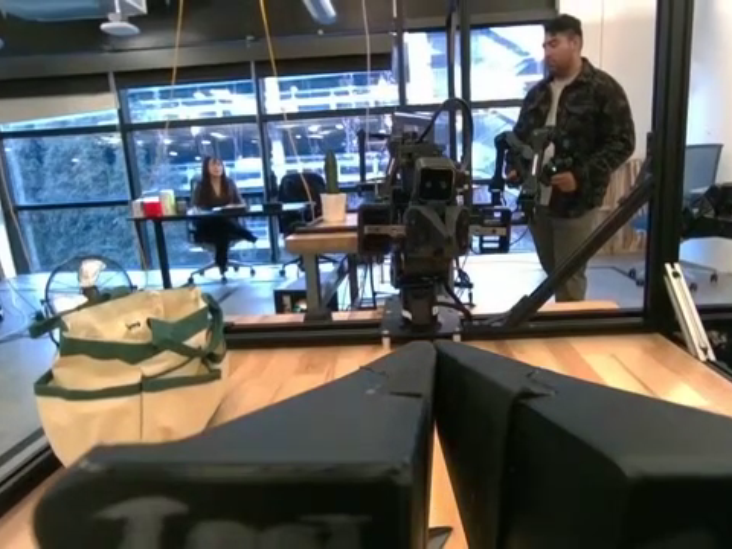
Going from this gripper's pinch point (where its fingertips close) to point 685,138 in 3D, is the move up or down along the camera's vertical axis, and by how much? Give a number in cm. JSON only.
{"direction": "up", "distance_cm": 20.9}

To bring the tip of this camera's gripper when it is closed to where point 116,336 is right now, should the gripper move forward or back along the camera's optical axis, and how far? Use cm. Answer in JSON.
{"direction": "forward", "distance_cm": 41.8}

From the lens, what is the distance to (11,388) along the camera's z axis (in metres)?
2.801

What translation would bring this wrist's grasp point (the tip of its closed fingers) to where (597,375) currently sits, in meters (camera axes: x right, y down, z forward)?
(0.271, 0.105, 0.486)

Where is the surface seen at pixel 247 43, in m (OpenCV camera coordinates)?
(-1.002, -1.972, 4.264)

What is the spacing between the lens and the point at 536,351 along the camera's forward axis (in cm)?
68.7

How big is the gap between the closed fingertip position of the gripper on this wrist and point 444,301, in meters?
0.674

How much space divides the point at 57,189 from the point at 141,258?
1066mm

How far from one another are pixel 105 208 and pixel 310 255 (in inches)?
133.34

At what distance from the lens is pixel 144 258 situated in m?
4.409

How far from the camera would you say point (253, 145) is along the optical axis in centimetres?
440.2

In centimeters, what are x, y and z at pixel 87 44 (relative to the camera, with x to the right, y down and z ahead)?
(-241.6, -199.8, 439.0)

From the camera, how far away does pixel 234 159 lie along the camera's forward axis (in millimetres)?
4438

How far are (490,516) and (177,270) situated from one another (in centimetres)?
470.8

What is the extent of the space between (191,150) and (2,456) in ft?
9.783

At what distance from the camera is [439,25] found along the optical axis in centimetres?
411.2

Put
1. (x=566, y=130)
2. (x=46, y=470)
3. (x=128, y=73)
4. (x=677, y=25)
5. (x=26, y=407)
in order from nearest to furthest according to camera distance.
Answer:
(x=46, y=470)
(x=677, y=25)
(x=566, y=130)
(x=26, y=407)
(x=128, y=73)

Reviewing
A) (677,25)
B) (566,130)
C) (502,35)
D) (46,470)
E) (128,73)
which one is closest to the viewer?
(46,470)

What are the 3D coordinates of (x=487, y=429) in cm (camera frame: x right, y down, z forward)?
(1.7, 2.2, 6.8)

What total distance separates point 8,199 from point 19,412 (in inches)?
115.87

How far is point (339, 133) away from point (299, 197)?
2.327ft

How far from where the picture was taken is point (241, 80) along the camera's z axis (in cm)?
432.2

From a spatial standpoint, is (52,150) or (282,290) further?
(52,150)

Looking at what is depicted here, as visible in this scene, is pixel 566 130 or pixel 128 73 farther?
pixel 128 73

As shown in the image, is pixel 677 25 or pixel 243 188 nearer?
pixel 677 25

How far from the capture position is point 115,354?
16.72 inches

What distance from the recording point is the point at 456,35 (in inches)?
159.24
